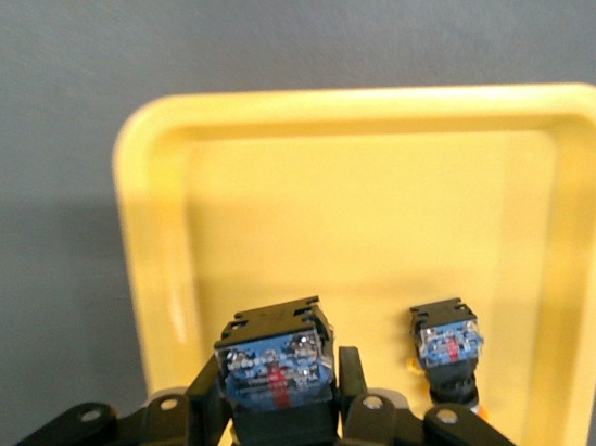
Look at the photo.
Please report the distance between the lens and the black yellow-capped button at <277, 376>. 12.8cm.
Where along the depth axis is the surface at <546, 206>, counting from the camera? 24.7cm.
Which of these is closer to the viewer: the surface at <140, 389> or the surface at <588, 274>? The surface at <588, 274>.
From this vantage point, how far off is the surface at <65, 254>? 25.9cm.
